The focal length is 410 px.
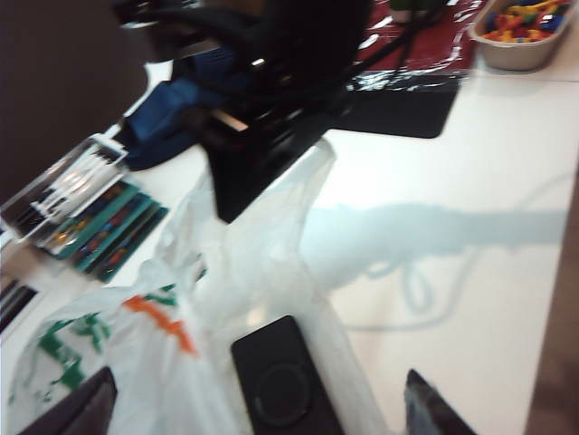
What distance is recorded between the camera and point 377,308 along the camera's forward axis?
400mm

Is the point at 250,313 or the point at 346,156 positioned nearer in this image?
the point at 250,313

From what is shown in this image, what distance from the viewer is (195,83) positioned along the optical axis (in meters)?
0.641

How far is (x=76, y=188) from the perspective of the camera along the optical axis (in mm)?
545

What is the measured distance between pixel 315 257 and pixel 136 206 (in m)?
0.263

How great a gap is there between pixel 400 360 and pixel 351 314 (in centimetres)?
6.3

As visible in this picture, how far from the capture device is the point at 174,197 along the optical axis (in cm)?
59.5

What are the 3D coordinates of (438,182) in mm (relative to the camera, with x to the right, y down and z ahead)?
(164, -42, 478)

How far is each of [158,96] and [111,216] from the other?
0.217 metres

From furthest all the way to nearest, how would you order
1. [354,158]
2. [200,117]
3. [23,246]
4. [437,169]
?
[23,246]
[354,158]
[437,169]
[200,117]

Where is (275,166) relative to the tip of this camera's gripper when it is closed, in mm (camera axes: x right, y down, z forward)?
(-3, -66, 128)

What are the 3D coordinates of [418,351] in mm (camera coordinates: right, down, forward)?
(107, 117, 365)

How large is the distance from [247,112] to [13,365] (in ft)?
1.525

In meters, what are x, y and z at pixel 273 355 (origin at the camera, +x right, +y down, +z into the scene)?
(-0.022, 0.130, 0.391)

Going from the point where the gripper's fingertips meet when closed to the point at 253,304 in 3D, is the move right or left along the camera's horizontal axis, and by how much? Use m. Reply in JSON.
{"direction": "left", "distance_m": 0.038}

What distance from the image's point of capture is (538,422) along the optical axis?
12.12 inches

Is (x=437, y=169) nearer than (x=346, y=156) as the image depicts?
Yes

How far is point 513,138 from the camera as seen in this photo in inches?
19.26

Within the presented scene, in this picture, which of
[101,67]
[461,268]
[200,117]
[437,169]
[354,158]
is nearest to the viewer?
[200,117]

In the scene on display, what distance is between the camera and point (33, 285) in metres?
0.555

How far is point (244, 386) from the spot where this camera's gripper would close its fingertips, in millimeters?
305

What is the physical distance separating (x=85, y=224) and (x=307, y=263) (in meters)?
0.300

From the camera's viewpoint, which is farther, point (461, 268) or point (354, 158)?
point (354, 158)

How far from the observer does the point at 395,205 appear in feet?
1.555

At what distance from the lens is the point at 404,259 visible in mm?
427

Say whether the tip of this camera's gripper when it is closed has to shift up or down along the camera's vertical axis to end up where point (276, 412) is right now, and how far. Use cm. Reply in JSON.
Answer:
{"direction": "down", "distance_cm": 12.6}

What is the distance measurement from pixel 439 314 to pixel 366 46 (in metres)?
0.486
